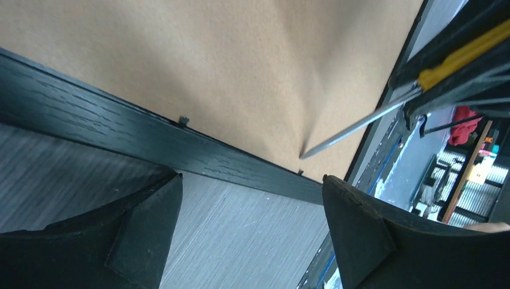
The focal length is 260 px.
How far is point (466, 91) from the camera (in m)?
0.143
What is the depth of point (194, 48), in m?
0.113
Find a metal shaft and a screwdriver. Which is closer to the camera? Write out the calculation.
Metal shaft: pixel (377, 114), depth ≈ 16.9 cm
Screwdriver: pixel (430, 76), depth ≈ 14.8 cm
Depths: 14.8 < 16.9
Closer to the camera: screwdriver
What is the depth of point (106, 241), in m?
0.074
